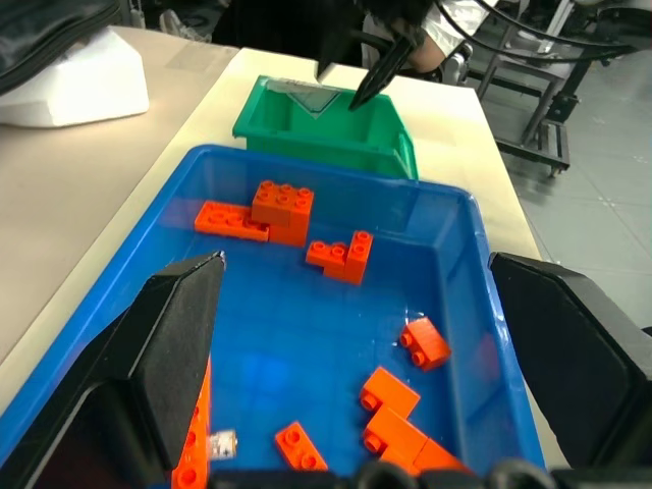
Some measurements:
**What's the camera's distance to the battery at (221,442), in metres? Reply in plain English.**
The battery at (221,442) sits 0.203 m from the camera.

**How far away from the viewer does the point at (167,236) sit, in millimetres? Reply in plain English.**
The point at (167,236) is at a depth of 271 mm.

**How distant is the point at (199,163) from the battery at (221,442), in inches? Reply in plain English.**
The straight-line distance between the battery at (221,442) and the point at (199,163) is 7.9 in.

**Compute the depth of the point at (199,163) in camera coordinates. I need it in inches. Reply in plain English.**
The point at (199,163) sits 12.2 in from the camera.

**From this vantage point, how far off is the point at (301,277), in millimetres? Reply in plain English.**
The camera sees the point at (301,277) at a depth of 304 mm.

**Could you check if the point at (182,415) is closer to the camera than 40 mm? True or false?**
false

